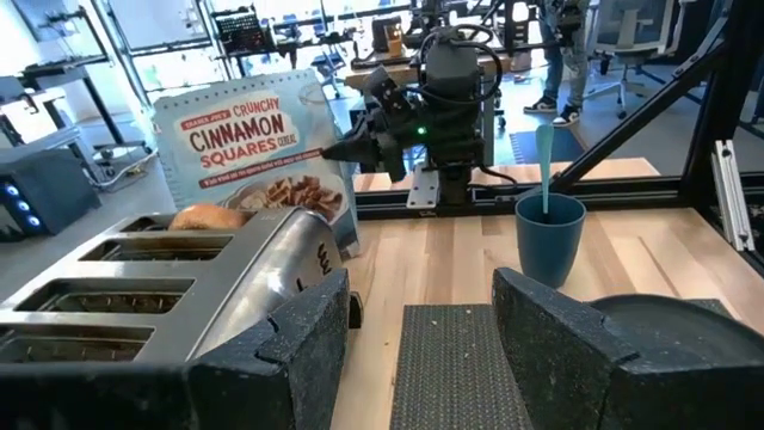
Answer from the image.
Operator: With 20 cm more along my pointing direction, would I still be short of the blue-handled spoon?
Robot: Yes.
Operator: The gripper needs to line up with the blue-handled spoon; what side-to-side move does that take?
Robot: Right: 18.6 cm.
